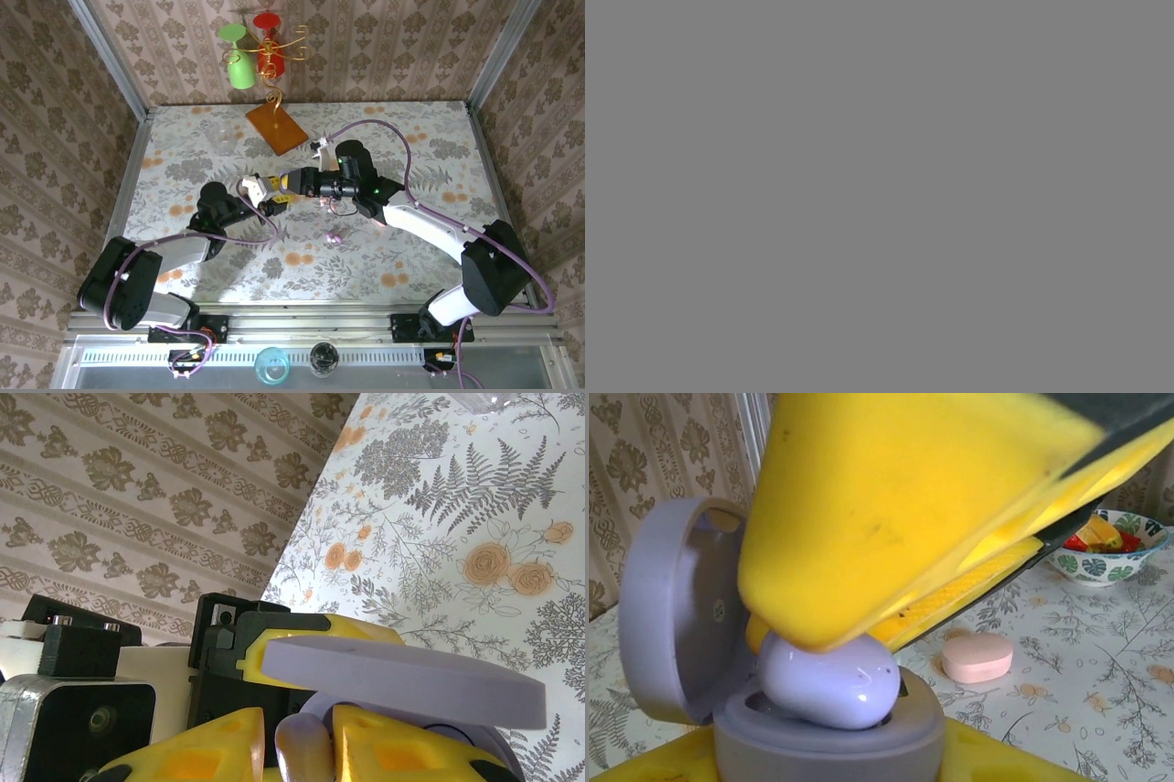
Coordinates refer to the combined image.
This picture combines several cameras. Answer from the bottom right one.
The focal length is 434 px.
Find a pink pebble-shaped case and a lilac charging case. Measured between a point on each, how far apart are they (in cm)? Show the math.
Pink pebble-shaped case: at (978, 657), depth ~ 35.7 cm
Lilac charging case: at (823, 764), depth ~ 5.6 cm
Difference across the image ~ 13.1 cm
Depth difference = 35.7 - 5.6 = 30.1 cm
Distance = sqrt(difference across the image**2 + depth difference**2) = sqrt(13.1**2 + 30.1**2) = 32.8 cm
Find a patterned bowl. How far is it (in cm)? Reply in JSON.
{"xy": [1116, 548], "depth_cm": 45.1}
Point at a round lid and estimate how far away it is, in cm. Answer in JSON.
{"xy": [672, 610], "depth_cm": 5.7}
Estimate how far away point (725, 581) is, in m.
0.08
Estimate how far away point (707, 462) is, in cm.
73.6
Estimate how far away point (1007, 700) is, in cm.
34.5
